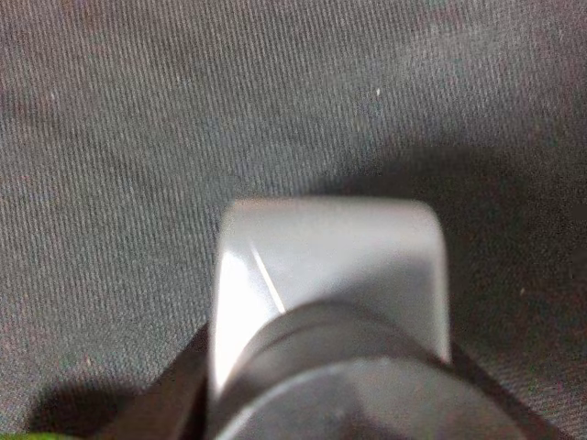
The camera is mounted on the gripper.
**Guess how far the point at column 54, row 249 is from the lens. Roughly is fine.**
20 centimeters

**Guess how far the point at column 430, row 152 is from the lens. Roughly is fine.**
20 centimeters

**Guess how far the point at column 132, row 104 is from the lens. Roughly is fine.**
21 centimeters

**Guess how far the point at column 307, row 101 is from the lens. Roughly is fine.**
20 centimeters

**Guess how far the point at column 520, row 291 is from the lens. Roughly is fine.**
19 centimeters

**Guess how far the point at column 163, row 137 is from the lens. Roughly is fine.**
21 centimeters

